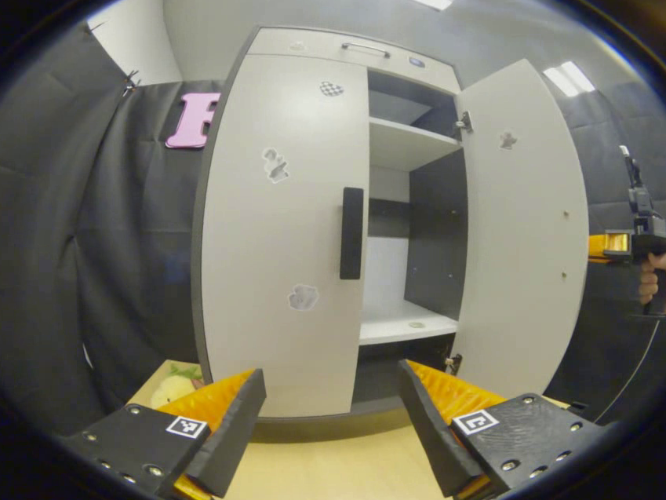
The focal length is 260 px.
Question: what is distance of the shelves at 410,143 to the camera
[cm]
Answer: approx. 49.3 cm

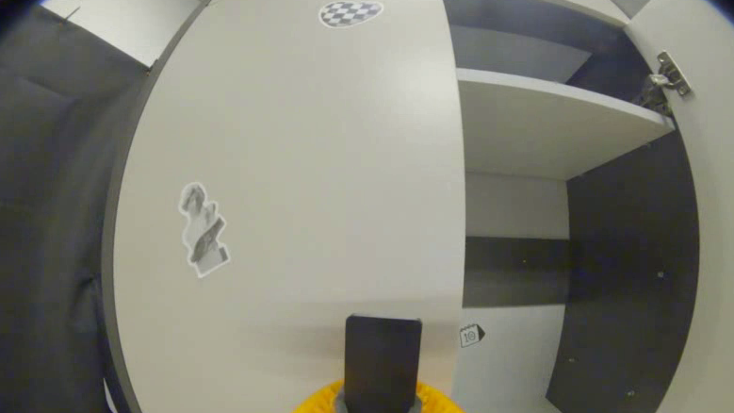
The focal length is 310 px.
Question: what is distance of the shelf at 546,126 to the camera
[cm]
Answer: approx. 24.8 cm

